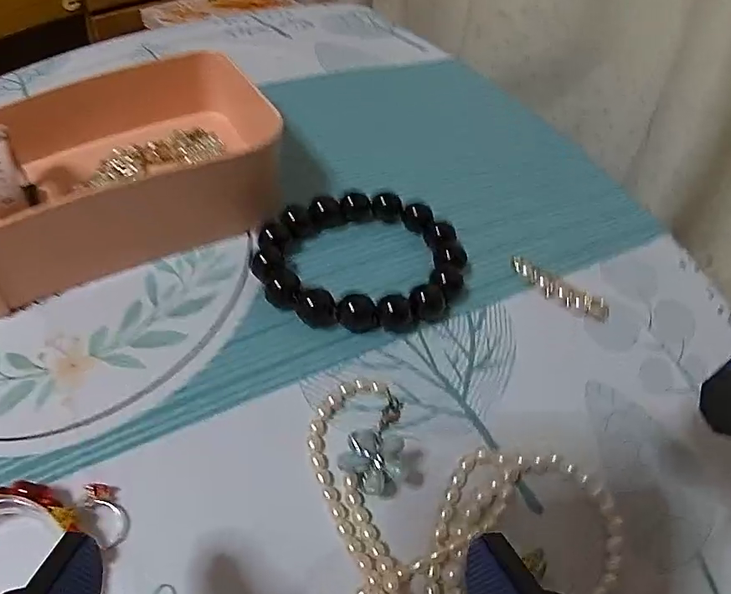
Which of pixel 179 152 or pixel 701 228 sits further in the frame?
pixel 701 228

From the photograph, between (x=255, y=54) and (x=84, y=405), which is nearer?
(x=84, y=405)

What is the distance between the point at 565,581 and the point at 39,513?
0.610 feet

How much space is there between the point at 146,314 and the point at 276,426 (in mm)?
75

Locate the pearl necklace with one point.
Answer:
(436, 547)

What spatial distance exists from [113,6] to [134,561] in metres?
1.06

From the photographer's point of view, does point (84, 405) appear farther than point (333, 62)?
No

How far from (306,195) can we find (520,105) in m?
0.22

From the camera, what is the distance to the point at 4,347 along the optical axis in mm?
179

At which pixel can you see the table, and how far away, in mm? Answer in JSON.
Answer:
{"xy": [700, 472], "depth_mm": 188}

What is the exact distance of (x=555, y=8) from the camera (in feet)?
1.35

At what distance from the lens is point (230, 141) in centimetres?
28.5

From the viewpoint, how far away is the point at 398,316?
0.665 feet

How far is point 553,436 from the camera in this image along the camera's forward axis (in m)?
0.19

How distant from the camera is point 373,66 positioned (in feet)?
1.27

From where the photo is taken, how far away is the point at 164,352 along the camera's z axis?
0.617 feet

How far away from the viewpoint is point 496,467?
176 mm

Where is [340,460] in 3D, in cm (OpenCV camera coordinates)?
(-0.8, 5.5, 16.9)

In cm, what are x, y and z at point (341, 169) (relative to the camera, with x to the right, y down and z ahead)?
(-1.2, -7.1, 28.1)
